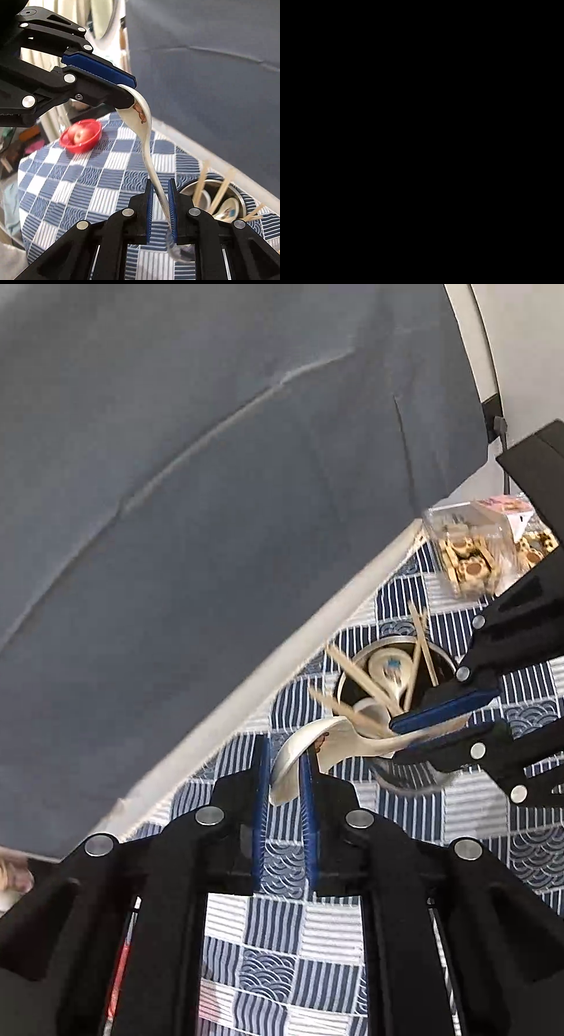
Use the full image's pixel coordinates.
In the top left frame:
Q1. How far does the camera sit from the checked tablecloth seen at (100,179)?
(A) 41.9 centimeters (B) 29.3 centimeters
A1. (A)

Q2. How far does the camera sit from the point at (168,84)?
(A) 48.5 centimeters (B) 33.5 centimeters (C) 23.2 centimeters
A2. (A)

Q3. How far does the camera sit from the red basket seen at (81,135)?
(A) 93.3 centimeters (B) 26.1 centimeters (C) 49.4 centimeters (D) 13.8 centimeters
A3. (C)

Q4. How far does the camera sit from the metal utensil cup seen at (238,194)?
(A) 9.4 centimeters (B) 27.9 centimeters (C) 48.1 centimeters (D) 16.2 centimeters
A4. (D)

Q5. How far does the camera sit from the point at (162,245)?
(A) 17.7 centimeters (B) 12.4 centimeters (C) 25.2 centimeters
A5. (C)

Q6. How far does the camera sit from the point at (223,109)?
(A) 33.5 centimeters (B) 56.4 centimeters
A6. (A)

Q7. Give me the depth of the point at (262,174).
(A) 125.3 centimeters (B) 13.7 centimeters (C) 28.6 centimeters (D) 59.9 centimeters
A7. (C)

